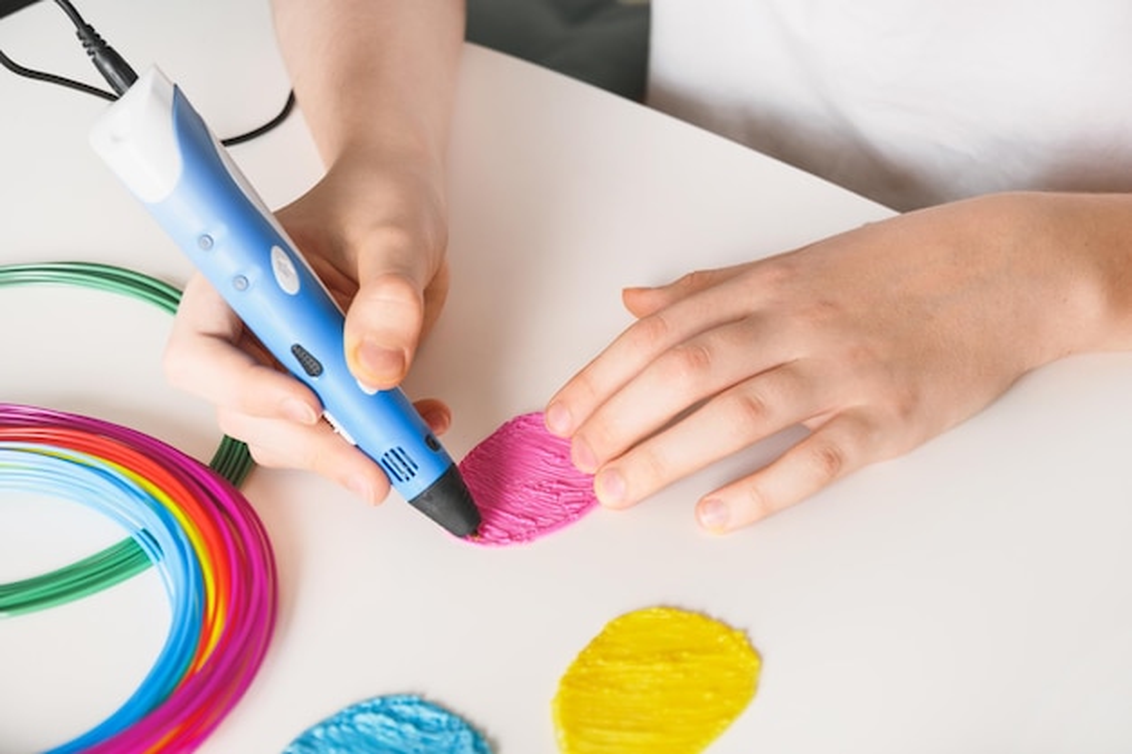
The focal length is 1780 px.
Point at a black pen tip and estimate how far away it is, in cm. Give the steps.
Location: (451, 505)
Edge pixels: (433, 483), (474, 536)
Span in pixels = √((474 - 433)² + (536 - 483)²) = 67 px
Physical span ≈ 2.1 cm
Distance from the camera = focal length · physical span / span in pixels = 1780 · 2.1 / 67 = 55.8 cm
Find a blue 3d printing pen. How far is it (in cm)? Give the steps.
Location: (268, 286)
Edge pixels: (120, 98), (467, 536)
Span in pixels = √((467 - 120)² + (536 - 98)²) = 559 px
Physical span ≈ 16.5 cm
Distance from the camera = focal length · physical span / span in pixels = 1780 · 16.5 / 559 = 52.5 cm
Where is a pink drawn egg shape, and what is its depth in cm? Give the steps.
Location: (525, 483)
Edge pixels: (499, 427), (548, 532)
Span in pixels = √((548 - 499)² + (532 - 427)²) = 116 px
Physical span ≈ 3.8 cm
Distance from the camera = focal length · physical span / span in pixels = 1780 · 3.8 / 116 = 58.3 cm
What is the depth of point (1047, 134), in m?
0.722
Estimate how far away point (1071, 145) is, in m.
0.720
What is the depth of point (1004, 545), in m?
0.565
